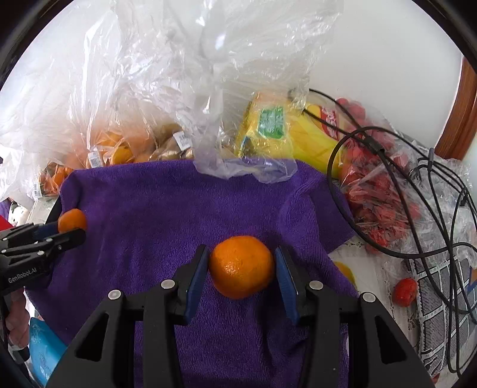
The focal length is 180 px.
From the image, the width of the large orange located at <241, 263> is estimated at 4 cm.
The camera sees the large orange located at <241, 263> at a depth of 10 cm.
The image puts the purple towel located at <149, 214> at a depth of 17 cm.
The real-world distance between the large orange located at <241, 263> and the purple towel located at <149, 214> is approximately 12 cm.
